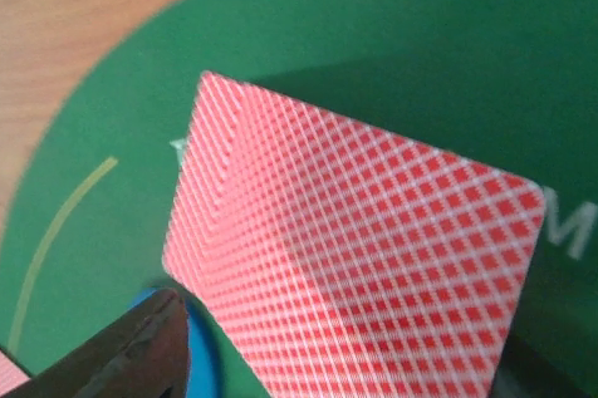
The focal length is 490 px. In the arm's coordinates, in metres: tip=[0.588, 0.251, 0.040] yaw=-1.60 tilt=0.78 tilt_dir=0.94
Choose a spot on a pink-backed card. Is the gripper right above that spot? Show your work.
Pink-backed card: at (356, 254)
Going straight down, the gripper lands at: (318, 320)
Error right in the image ≈ 0.009 m
Error up in the image ≈ 0.014 m
Image right, in the arm's axes = (cos(yaw), sin(yaw)) = (cos(-1.60), sin(-1.60)) = (-0.029, -1.000)
Image up, in the arm's axes = (-sin(yaw), cos(yaw)) = (1.000, -0.029)
Move = error right × image right + error up × image up = 0.009 × (-0.029, -1.000) + 0.014 × (1.000, -0.029) = (0.014, -0.009) m
Target = tip + move = (0.588, 0.251) + (0.014, -0.009) = (0.602, 0.242) m
Distance to move = √(0.014² + (-0.009)²) = 0.017 m
Lined up (within 0.02 m)? 0.017 < 0.02, so yes
